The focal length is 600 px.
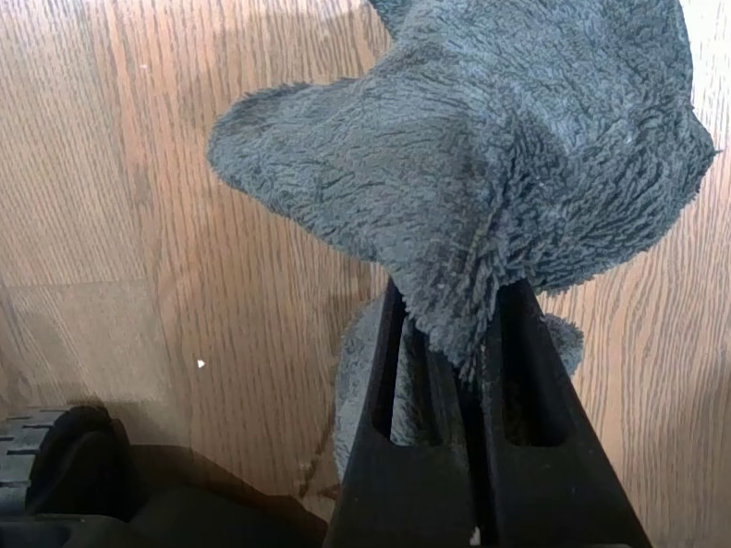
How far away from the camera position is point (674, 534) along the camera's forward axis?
0.586 meters

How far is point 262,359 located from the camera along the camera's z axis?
0.548 metres

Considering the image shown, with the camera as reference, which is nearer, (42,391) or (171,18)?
(171,18)

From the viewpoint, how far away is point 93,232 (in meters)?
0.518

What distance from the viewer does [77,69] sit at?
470mm

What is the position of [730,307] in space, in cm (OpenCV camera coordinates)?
(31.8, 2.9, 49.6)

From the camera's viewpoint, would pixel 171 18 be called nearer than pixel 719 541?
Yes

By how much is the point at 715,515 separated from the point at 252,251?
0.523 meters

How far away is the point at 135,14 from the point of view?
45.0 cm

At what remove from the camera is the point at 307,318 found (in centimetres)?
52.8

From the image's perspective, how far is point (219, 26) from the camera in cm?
44.7

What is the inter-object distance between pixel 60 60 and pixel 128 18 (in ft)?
0.211

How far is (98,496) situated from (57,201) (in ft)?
0.853

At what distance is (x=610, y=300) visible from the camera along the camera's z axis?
50.4cm

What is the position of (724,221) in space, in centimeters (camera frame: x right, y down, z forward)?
(29.7, -4.3, 47.1)

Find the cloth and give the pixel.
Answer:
[477,140]

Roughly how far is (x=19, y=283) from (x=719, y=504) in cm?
69.4

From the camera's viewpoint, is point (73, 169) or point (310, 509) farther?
point (310, 509)
